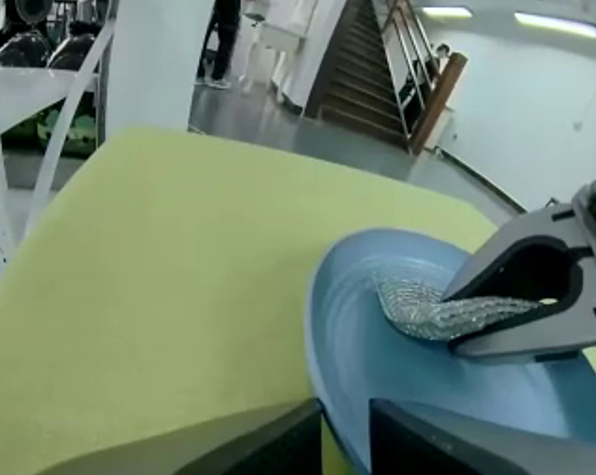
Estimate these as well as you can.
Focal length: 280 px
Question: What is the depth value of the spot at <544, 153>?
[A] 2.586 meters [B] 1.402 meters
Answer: A

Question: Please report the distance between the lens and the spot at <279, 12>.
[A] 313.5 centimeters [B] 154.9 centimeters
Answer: A

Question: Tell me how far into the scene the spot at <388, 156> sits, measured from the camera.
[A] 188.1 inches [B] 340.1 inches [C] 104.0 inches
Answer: C

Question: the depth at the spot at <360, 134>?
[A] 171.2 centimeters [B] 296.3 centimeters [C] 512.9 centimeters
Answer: B

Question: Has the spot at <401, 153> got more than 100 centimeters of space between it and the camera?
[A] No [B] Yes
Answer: B

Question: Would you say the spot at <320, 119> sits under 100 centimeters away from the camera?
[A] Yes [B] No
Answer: B

